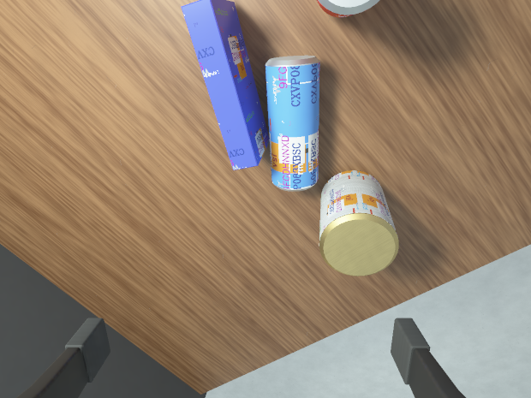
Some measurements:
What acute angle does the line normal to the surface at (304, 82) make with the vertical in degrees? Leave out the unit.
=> 30
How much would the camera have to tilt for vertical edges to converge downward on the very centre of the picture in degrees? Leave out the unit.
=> 29
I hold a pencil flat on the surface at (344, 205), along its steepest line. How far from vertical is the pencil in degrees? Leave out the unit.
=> 0
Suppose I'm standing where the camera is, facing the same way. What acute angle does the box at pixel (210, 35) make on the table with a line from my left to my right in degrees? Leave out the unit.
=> 75
